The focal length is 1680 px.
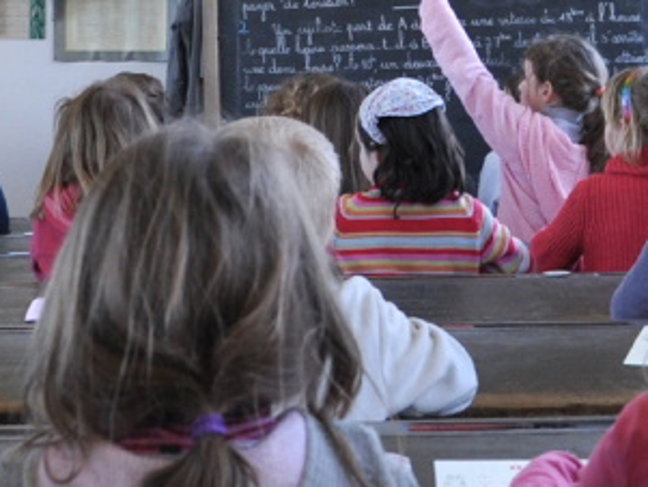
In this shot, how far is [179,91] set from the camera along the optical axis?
204 inches

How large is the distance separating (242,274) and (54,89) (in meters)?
5.21

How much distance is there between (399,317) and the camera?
164cm

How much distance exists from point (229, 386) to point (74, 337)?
0.10m

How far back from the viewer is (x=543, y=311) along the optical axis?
2.25 m

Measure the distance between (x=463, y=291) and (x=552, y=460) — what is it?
1.10 metres

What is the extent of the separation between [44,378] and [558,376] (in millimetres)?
783

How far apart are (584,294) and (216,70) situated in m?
2.43

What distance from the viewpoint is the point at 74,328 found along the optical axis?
106 cm

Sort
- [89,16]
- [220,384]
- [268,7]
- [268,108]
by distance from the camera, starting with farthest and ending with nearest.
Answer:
1. [89,16]
2. [268,7]
3. [268,108]
4. [220,384]

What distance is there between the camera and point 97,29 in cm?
615

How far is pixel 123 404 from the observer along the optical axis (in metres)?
1.05

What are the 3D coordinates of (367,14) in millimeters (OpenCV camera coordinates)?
(118, -633, 4603)

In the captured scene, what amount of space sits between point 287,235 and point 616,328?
101 centimetres

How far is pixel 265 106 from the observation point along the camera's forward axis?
11.9ft

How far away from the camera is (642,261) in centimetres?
207

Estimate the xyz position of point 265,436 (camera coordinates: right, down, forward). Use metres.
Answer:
(-0.04, 0.12, 1.07)

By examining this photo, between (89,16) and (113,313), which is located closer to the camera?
(113,313)

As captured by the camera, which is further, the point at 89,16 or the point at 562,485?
the point at 89,16

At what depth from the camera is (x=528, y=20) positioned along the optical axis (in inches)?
177

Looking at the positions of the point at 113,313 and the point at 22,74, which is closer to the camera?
the point at 113,313

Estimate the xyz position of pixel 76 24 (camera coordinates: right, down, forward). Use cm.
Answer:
(-92, -81, 614)

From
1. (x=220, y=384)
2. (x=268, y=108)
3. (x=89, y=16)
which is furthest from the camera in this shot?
(x=89, y=16)
